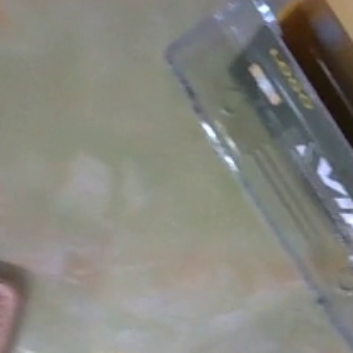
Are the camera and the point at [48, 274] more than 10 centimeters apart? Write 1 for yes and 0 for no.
1

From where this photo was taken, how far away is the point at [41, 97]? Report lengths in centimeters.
Its depth is about 19.8 centimeters.

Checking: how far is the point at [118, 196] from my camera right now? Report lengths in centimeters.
Looks like 19.8 centimeters.

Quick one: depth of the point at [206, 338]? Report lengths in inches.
Somewhere near 7.8 inches.

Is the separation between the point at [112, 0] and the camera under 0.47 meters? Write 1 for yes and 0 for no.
1

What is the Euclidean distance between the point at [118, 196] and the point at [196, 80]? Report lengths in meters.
The distance is about 0.041 meters.

